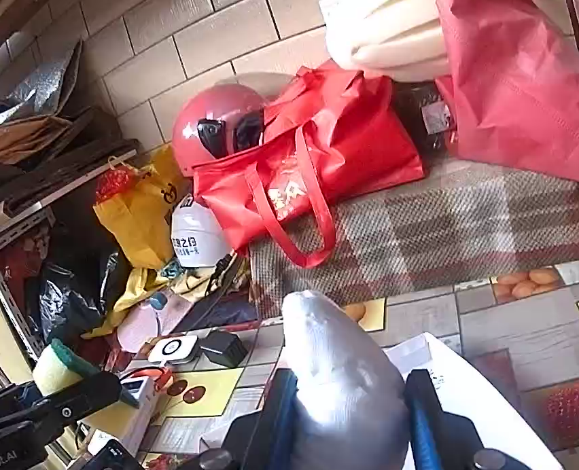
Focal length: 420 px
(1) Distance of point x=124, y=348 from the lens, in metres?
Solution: Point x=124, y=348 sits about 1.04 m away.
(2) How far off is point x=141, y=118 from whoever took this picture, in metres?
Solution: The depth is 1.14 m.
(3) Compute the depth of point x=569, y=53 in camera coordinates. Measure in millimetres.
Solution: 490 mm.
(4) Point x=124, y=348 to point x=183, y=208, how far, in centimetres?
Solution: Around 42 cm.
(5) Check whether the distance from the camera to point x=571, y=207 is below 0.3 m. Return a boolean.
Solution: false
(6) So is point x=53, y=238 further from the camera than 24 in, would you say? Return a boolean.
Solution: true
